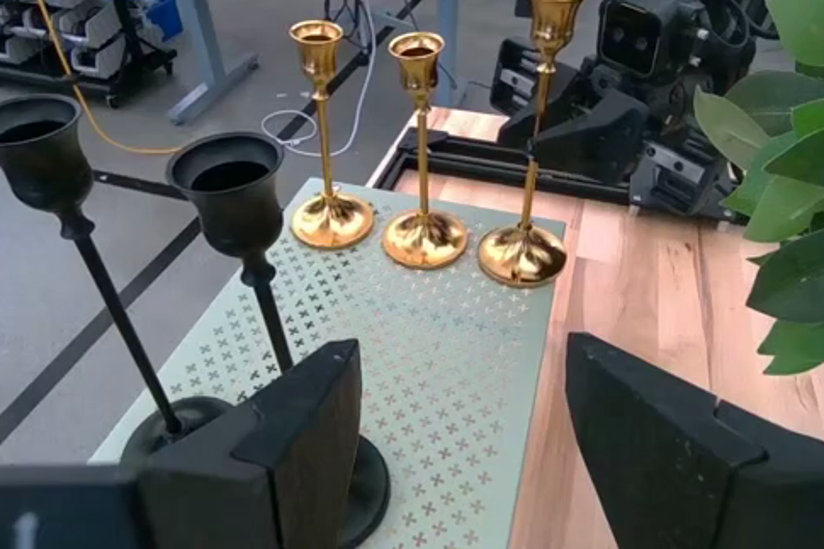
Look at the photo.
If the true camera distance of the black candlestick at [22, 130] were mistakenly recorded as the distance of the gold candlestick at [520, 252], would the recorded value for the gold candlestick at [520, 252] be too low or too high?
=> Too low
To carry the black candlestick at [22, 130] over to the gold candlestick at [520, 252], should the arm head toward the right side of the frame?
=> Yes
If the black candlestick at [22, 130] and the gold candlestick at [520, 252] exchange spots in this image, where does the gold candlestick at [520, 252] sit relative to the black candlestick at [22, 130], right or left?
=> Left
If one sentence says the dark stem at [85, 245] is not left of centre and another says the dark stem at [85, 245] is not right of centre, which sentence is wrong, the second or the first?
=> The first
Would an on-camera flash light the gold candlestick at [520, 252] more strongly than the dark stem at [85, 245]?
=> No
